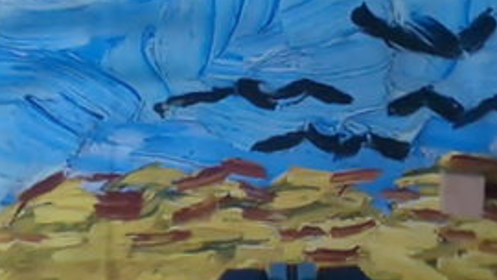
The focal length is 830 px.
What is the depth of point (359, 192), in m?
0.420
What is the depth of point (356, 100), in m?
0.418
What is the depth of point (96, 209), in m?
0.427
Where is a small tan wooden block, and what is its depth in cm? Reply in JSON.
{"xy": [462, 186], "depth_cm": 39.8}
